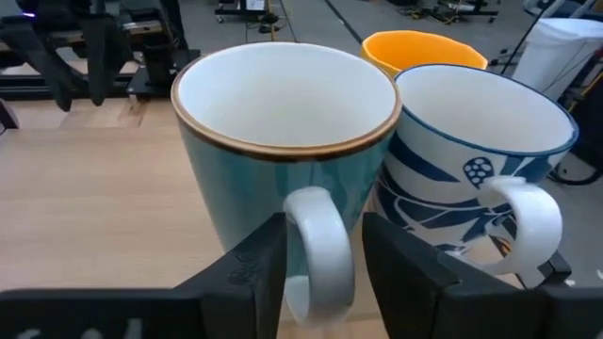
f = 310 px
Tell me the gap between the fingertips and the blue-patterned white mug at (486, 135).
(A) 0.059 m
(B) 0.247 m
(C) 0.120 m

C

